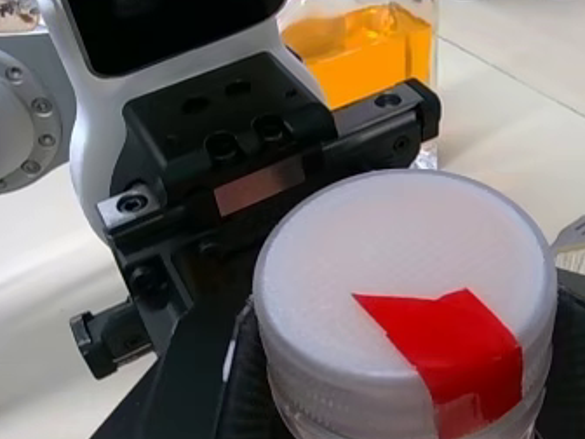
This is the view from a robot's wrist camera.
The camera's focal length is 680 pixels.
Operator: Depth-wise, the point at (448, 258) or the point at (82, 103): which comes first?
Robot: the point at (448, 258)
Operator: Depth-wise, the point at (181, 253) or the white cap seen at (404, 298): which comes first?
Robot: the white cap seen at (404, 298)
Operator: Depth-wise, the point at (498, 401) or the point at (136, 351): which comes first?
Robot: the point at (498, 401)
Operator: Depth-wise, the point at (321, 206) or the point at (249, 204): which comes first?
Robot: the point at (321, 206)
Operator: How far is the point at (136, 351) from the point at (181, 253) in mm? Roughly is fine.
Robot: around 32 mm
Operator: how far apart the white cap seen at (404, 298) and the point at (448, 258)
I need it in mm. Roughly is fine.
Robot: around 8 mm
